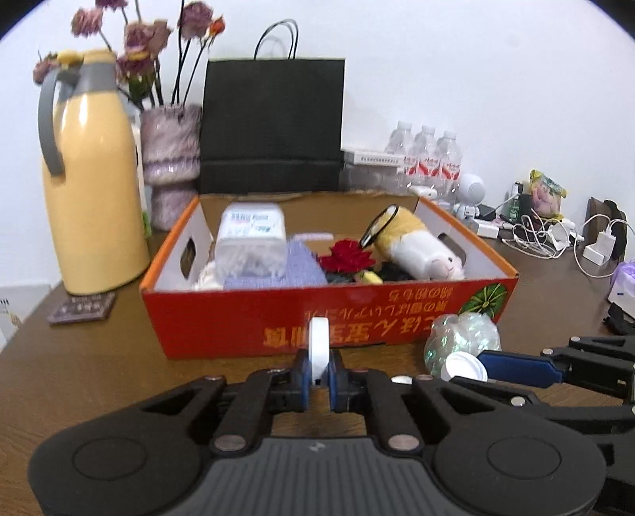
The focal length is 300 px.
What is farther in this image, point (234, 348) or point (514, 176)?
point (514, 176)

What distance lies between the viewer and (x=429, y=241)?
0.941ft

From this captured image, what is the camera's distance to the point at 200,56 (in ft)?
1.433

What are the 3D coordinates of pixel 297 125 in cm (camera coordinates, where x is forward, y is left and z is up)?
(46.0, 3.5, 28.2)

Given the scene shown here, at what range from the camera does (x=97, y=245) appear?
276mm

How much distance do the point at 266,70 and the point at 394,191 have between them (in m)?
0.335

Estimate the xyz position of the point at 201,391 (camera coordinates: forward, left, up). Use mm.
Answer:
(86, 38, -34)

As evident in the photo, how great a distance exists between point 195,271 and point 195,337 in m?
0.116

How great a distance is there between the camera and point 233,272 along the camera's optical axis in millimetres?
252

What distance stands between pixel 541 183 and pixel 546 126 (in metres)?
0.196

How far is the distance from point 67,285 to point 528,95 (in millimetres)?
1124

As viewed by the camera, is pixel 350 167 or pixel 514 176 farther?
pixel 514 176

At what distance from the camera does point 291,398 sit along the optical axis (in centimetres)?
9.6

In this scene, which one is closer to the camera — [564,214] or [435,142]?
[435,142]

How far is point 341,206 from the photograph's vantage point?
40.4cm

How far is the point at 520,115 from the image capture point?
1.910ft

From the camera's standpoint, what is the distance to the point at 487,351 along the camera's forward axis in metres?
0.161

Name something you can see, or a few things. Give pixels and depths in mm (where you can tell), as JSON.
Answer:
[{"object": "orange cardboard box", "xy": [246, 314], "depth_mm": 202}, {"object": "white disc-shaped lid", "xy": [318, 345], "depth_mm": 132}, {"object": "clear plastic container", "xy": [251, 241]}, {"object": "plush sheep", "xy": [417, 247], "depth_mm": 287}, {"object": "purple knit cloth", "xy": [294, 265], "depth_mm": 286}]
